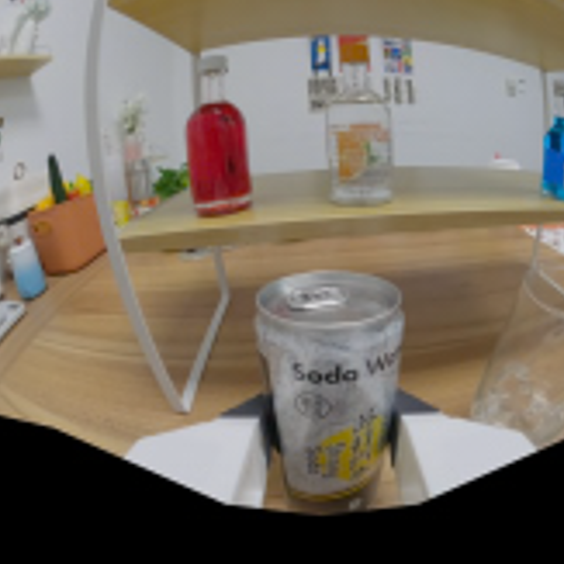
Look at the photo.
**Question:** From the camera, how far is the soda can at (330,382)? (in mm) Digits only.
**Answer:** 84

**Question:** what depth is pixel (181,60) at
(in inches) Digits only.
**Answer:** 60.5

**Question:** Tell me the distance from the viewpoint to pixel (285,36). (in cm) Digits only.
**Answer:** 24.1

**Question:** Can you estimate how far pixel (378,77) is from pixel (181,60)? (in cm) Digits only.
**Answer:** 133.0

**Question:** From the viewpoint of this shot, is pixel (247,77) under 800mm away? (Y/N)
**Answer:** N

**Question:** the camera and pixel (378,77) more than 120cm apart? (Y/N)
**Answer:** Y

